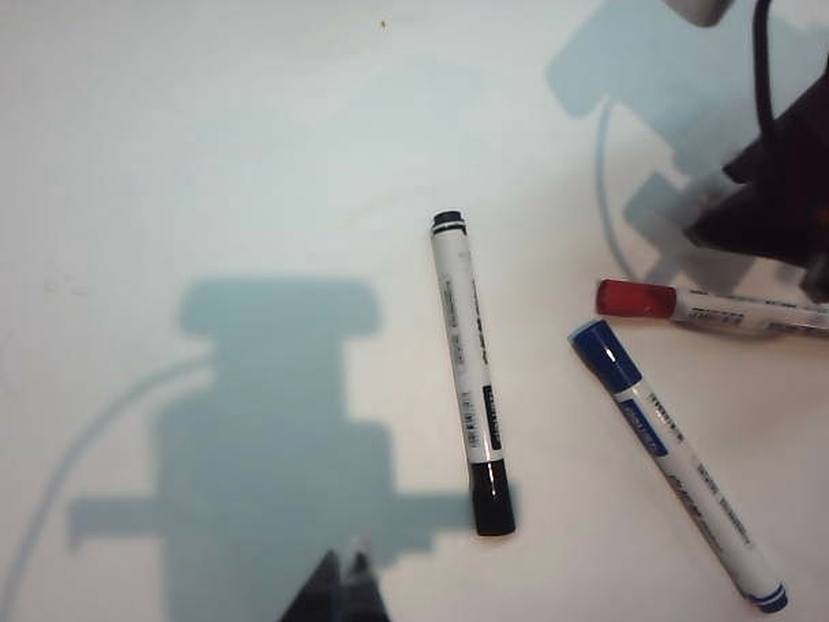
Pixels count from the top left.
Input: Tell me whether the blue marker at (593, 341) or the black-ended marker at (491, 498) is closer to the end effector's fingertips.
Output: black-ended marker
